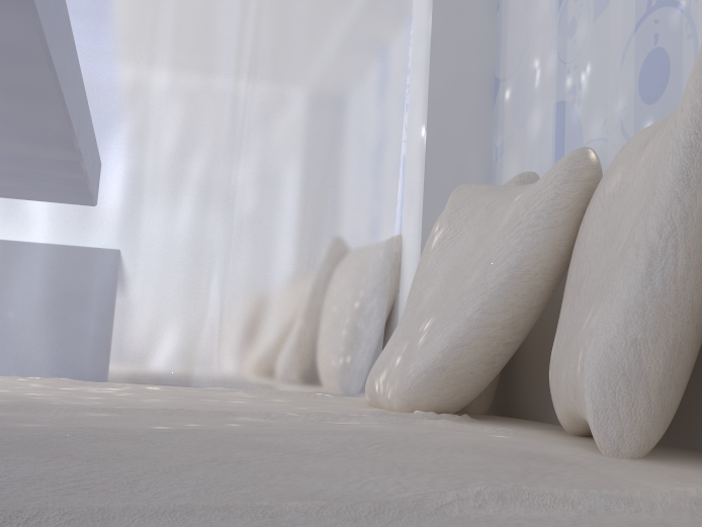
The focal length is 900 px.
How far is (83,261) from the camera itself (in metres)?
2.37

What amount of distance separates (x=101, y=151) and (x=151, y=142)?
13 centimetres

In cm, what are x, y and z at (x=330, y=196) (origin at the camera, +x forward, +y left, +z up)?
(251, 6, 19)

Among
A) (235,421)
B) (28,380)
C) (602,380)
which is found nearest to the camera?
(602,380)

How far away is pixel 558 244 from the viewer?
139cm

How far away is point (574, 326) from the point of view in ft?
3.83

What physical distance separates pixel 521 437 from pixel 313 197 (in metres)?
1.55

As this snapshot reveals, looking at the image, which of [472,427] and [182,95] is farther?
[182,95]

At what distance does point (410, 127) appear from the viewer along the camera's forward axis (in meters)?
2.70

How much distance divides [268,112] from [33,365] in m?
0.91

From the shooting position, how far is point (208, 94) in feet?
8.14

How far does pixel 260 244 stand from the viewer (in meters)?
2.47

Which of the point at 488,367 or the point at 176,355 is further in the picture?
the point at 176,355

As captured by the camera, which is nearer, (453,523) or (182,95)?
(453,523)

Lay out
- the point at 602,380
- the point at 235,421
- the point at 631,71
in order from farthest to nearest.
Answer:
the point at 631,71 > the point at 235,421 > the point at 602,380

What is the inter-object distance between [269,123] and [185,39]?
0.33 meters

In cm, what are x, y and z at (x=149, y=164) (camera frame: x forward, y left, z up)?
(242, 55, 27)

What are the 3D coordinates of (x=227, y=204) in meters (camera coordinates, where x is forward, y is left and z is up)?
(2.45, 0.34, 0.16)

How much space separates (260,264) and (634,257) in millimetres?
1611

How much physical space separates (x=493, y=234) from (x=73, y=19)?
146 cm

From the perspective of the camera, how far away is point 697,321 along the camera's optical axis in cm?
93

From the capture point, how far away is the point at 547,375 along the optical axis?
164cm

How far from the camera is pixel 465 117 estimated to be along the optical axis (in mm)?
2556
